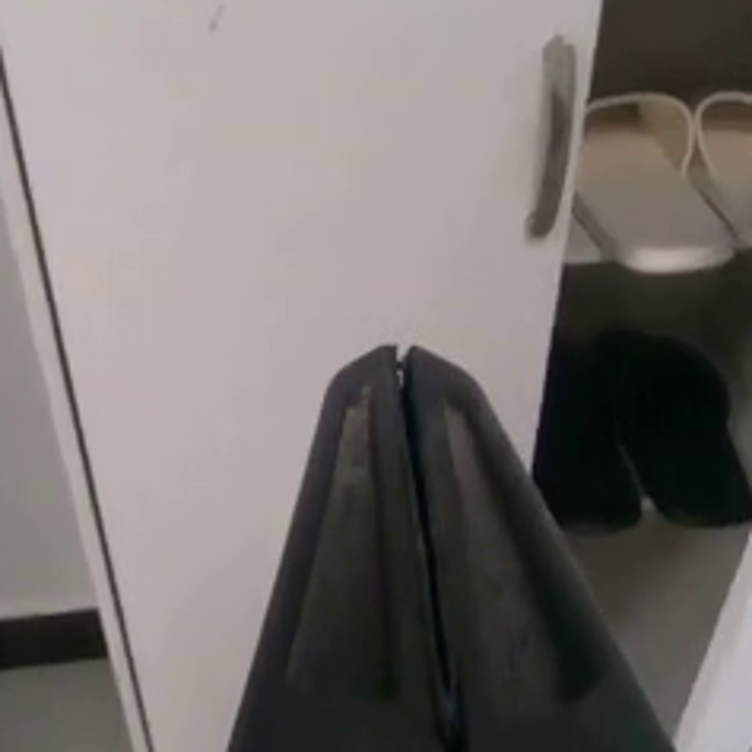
(1) I'm about to grab the black slipper at 671,395. How wide is it (cm)?
Solution: 8.1
(2) I'd like the distance from the camera to the handle at 563,61. (in cm)
Solution: 42.2
(3) In this picture, how far from the camera is the black slipper at 671,395 (cm)?
Solution: 73.2
